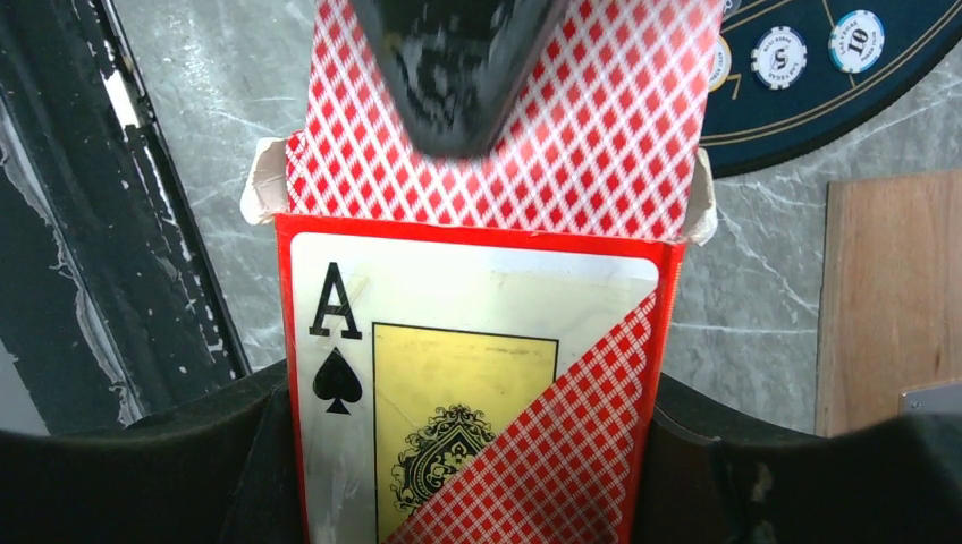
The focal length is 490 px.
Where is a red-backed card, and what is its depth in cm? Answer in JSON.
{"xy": [475, 339], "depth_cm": 8.1}
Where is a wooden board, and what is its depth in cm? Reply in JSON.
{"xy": [889, 328], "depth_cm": 37.5}
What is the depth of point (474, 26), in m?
0.063
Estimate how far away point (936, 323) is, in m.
0.379
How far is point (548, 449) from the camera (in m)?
0.084
